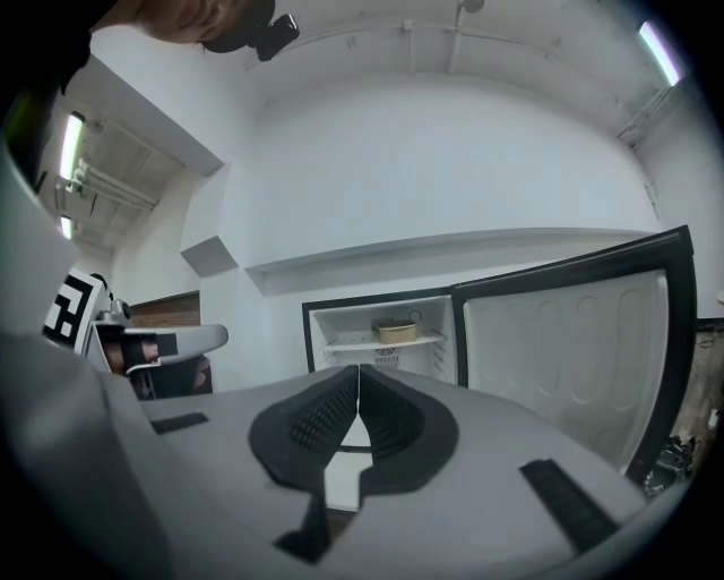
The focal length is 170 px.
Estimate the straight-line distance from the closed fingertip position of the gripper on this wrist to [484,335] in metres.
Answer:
0.309

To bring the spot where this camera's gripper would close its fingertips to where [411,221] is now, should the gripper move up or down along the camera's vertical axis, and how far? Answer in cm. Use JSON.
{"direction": "up", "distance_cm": 34.2}

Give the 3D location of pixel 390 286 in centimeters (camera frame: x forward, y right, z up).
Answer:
(85.8, 14.2, 0.2)

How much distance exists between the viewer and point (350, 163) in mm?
806

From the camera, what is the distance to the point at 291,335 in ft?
3.018

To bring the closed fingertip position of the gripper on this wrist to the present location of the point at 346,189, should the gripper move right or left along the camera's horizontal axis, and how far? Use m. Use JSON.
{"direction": "left", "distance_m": 0.073}

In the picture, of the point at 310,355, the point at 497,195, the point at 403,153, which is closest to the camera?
the point at 310,355

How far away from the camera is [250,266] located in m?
0.838

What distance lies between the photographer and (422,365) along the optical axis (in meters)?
0.586

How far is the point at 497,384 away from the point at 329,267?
0.853 m

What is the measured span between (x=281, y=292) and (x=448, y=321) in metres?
0.895

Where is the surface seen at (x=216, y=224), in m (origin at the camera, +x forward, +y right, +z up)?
(0.690, -0.748, 0.315)

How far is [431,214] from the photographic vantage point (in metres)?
0.708

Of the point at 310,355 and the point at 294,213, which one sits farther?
the point at 294,213

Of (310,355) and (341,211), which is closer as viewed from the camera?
(310,355)

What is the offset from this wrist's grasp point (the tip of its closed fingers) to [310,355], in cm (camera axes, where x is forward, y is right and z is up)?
(33.3, -13.6, -13.6)

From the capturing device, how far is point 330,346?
502 millimetres

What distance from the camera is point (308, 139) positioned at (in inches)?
34.74

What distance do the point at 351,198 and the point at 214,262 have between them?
85.9 centimetres

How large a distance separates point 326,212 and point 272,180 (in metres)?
0.485

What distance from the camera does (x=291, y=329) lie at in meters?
0.924

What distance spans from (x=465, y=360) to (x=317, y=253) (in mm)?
711

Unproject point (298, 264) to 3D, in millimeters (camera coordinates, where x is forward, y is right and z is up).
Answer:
(897, -354, 119)

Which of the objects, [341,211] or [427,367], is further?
[341,211]

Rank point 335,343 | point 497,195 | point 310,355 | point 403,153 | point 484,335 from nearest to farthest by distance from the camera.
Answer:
point 484,335
point 310,355
point 335,343
point 497,195
point 403,153

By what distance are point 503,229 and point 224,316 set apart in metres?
1.508

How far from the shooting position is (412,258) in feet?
2.799
